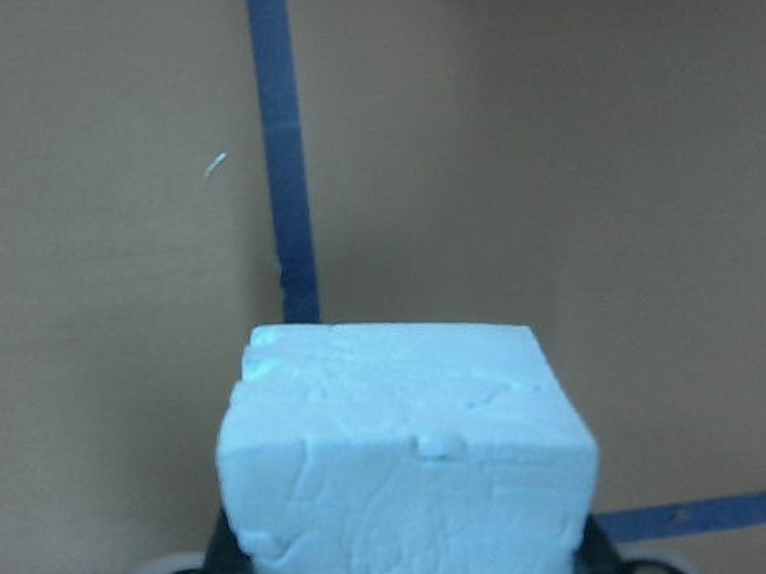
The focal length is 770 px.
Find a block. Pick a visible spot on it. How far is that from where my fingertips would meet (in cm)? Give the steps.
Where the fingertips would meet: pixel (394, 508), depth ≈ 16.0 cm
Block: pixel (406, 465), depth ≈ 11.7 cm
Ahead = object depth − fingertip depth = 11.7 − 16.0 = -4.3 cm
Right of the fingertips ≈ -0.2 cm
Down from the fingertips ≈ -2.2 cm
Total distance = √(ahead² + right² + down²) = √((-4.3)² + (-0.2)² + (-2.2)²) = 4.8 cm
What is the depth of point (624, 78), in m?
0.198
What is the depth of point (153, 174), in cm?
19.9
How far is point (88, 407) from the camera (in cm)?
20.8
